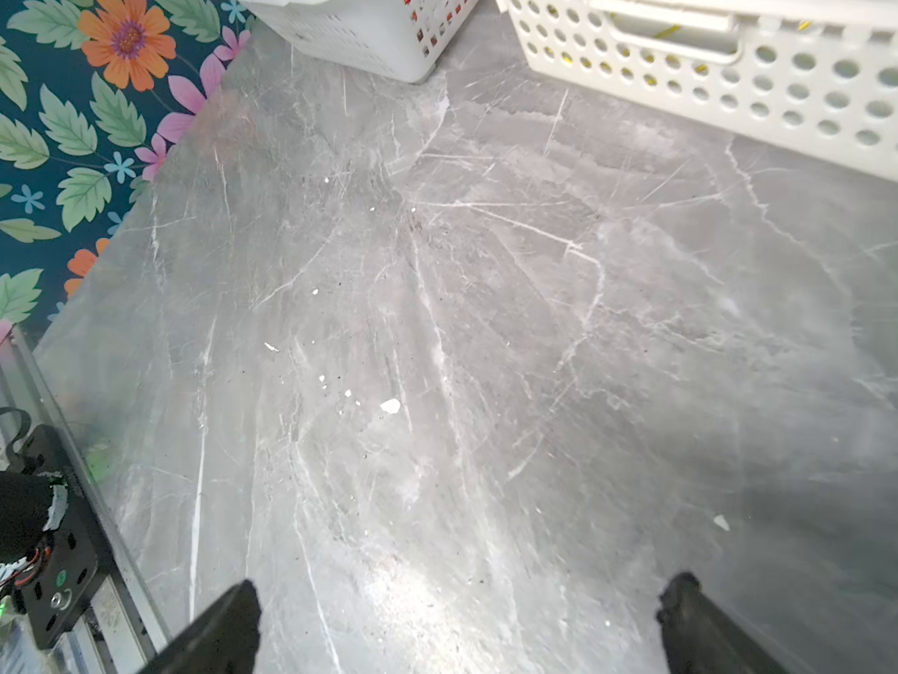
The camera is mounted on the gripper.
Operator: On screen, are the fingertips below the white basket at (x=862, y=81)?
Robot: yes
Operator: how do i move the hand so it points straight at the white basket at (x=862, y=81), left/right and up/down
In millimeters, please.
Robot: right 155 / up 99
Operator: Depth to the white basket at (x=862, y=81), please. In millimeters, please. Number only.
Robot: 168
